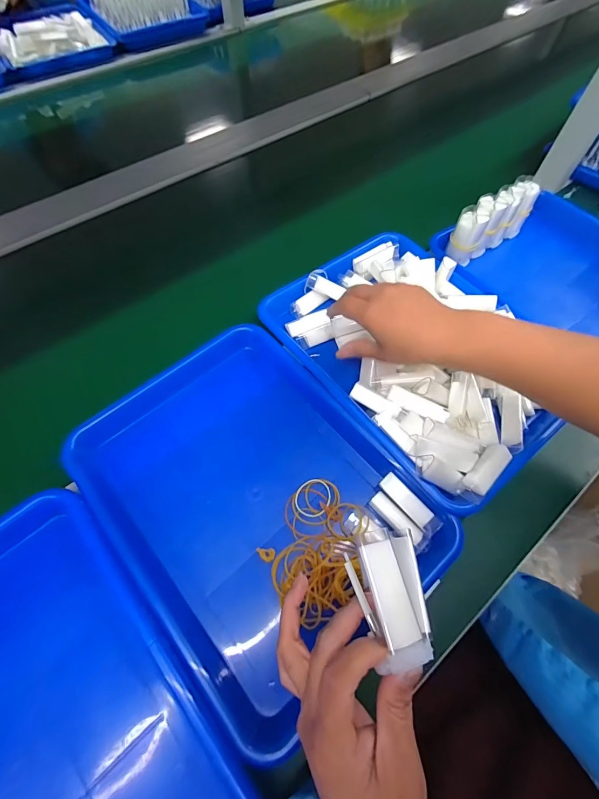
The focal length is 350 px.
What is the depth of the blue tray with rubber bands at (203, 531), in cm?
35.7
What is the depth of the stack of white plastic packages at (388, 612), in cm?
21.3
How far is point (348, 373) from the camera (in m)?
0.382
